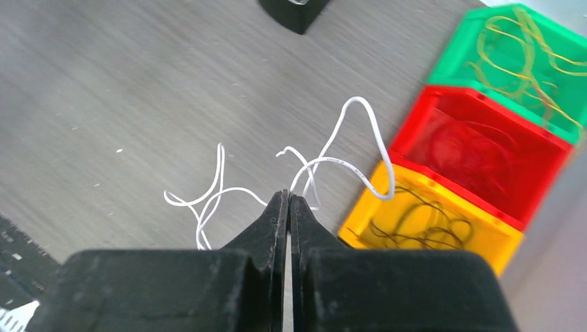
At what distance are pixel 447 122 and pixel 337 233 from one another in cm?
22.8

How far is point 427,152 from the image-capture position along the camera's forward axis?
0.433 metres

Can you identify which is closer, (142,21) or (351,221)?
(351,221)

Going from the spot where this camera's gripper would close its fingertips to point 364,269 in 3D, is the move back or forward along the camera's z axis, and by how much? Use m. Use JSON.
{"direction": "back", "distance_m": 0.116}

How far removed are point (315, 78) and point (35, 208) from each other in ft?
1.552

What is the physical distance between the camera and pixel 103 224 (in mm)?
450

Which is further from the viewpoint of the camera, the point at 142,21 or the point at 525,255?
the point at 142,21

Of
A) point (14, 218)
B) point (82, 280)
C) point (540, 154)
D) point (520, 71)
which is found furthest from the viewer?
point (14, 218)

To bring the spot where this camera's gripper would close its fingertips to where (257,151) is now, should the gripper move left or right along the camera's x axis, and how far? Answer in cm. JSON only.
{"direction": "left", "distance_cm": 5.3}

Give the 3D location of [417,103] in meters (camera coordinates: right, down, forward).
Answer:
(0.167, -0.087, 0.406)

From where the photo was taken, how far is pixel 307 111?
44.8cm

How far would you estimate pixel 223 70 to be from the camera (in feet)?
1.493

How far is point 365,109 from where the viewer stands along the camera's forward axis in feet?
1.459

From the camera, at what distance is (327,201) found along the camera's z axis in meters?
0.441

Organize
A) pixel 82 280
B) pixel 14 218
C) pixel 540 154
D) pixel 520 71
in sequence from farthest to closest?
pixel 14 218 > pixel 520 71 > pixel 540 154 > pixel 82 280

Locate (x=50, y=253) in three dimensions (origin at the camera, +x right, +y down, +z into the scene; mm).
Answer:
(-373, 132, 451)

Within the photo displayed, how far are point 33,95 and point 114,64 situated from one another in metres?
0.137

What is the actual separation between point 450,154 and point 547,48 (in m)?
0.178

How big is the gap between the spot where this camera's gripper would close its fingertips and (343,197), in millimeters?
301

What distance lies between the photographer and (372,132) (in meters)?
0.443

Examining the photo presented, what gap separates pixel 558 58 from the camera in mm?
389

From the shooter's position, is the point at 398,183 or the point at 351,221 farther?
the point at 398,183

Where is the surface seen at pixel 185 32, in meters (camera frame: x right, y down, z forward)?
(-0.170, -0.209, 0.460)

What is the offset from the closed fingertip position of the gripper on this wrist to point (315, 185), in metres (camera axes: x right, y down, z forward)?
(0.034, 0.010, 0.293)

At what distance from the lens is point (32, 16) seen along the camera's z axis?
46.9 cm

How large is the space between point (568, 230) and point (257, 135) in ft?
1.469

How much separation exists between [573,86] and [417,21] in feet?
0.721
